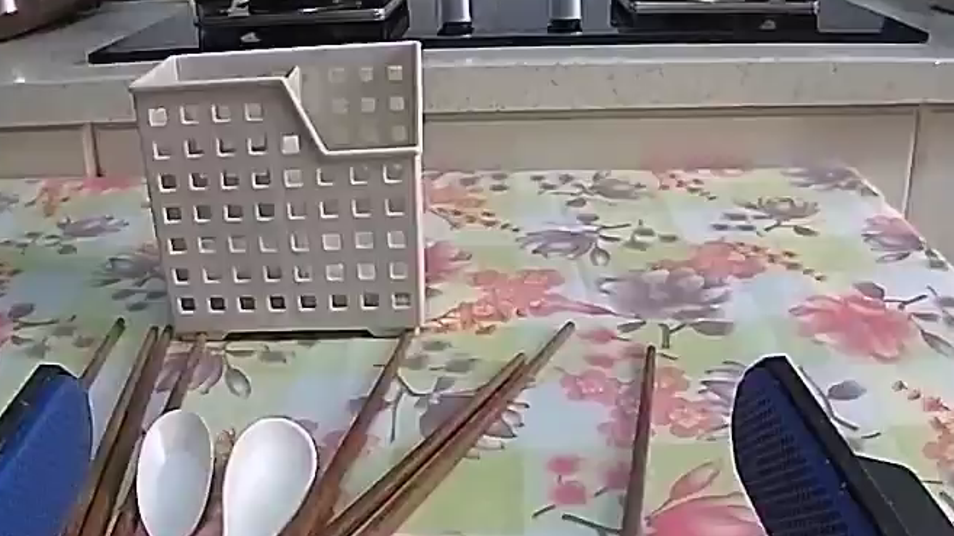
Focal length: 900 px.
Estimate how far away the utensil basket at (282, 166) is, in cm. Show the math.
Actual span ≈ 14.4 cm
Edges: (148, 191), (420, 186)
Apparent span = √((420 − 148)² + (191 − 186)²) = 272 px
Depth = focal length × actual span ÷ apparent span = 900 × 14.4 ÷ 272 = 47.6 cm
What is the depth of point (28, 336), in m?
0.50
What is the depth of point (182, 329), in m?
0.48
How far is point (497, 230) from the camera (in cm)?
62.9
